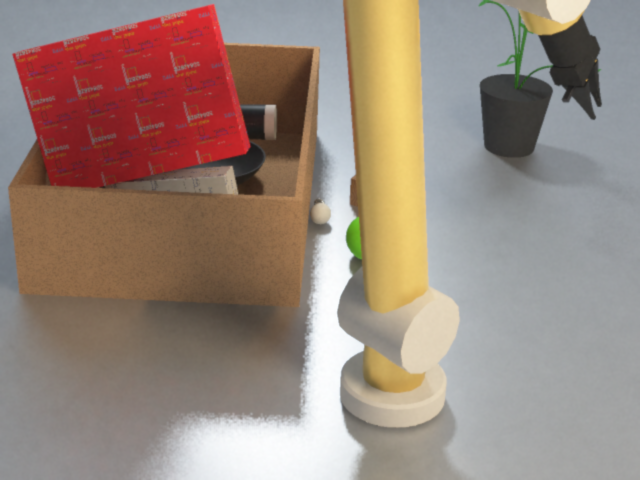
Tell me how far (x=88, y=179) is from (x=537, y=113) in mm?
819

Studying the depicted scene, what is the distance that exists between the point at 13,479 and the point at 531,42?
1723 mm

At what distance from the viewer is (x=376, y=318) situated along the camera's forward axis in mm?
1431

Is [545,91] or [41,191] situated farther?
[545,91]

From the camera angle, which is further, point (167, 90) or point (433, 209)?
point (433, 209)

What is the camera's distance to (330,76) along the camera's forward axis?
2.489 meters

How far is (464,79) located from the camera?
2.497 metres

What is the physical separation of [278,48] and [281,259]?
59.8cm

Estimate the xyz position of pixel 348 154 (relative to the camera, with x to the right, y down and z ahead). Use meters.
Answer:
(0.051, -0.153, 2.162)

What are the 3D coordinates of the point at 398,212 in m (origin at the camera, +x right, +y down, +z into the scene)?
(0.087, -0.031, 1.341)

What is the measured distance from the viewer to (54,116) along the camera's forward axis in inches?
68.48

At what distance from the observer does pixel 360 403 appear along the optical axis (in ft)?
4.839

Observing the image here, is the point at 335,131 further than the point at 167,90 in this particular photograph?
Yes

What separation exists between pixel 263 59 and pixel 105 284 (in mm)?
627

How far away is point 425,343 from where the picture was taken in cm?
143.8

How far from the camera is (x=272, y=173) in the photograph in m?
2.078

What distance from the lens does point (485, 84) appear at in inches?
85.07
